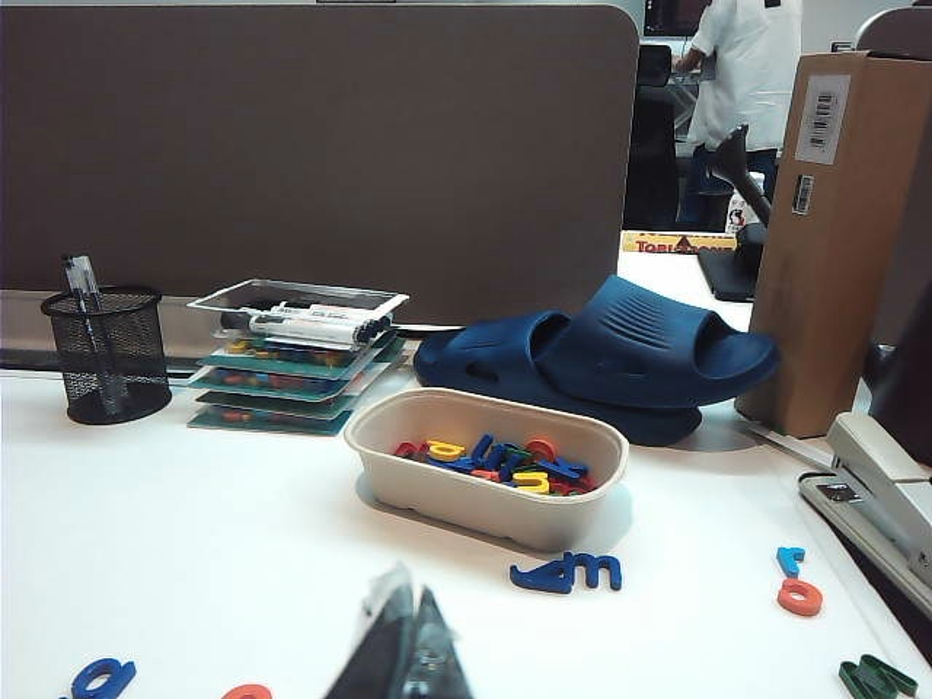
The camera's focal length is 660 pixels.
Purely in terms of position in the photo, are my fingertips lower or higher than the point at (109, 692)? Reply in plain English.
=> In the photo, the fingertips appear higher than the point at (109, 692).
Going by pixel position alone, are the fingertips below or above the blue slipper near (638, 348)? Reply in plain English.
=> The fingertips appear below the blue slipper near (638, 348) in the image.
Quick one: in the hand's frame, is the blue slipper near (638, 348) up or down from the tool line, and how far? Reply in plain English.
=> The up/down move of the end effector in its own frame that lines it up with the blue slipper near (638, 348) is 19.0 cm down.
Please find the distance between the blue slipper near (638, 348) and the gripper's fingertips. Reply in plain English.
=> The distance from the fingertips to the blue slipper near (638, 348) is 44.6 cm.
